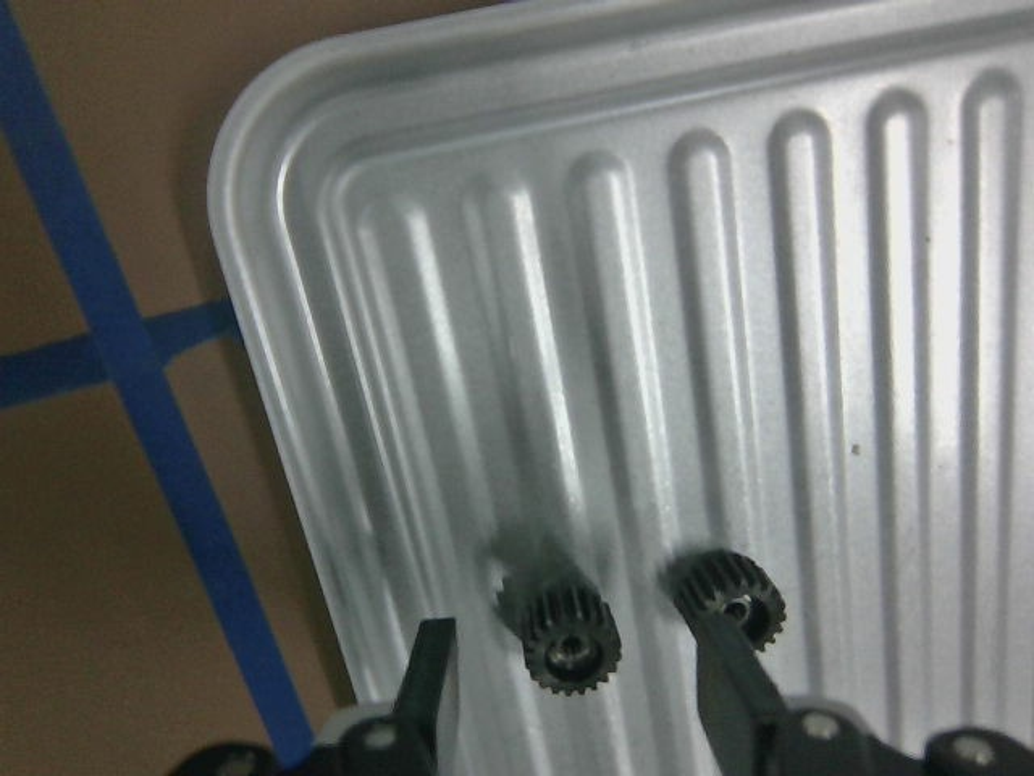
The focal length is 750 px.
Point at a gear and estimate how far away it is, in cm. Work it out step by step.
Location: (722, 582)
Opposite edges: (679, 577), (784, 615)
Size in the image = √((784 − 679)² + (615 − 577)²) = 112 px
True size ≈ 2.3 cm
Depth = focal length × true size ÷ size in the image = 750 × 2.3 ÷ 112 = 15.4 cm
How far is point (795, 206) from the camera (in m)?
0.150
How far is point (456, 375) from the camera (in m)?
0.152
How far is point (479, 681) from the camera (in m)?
0.174
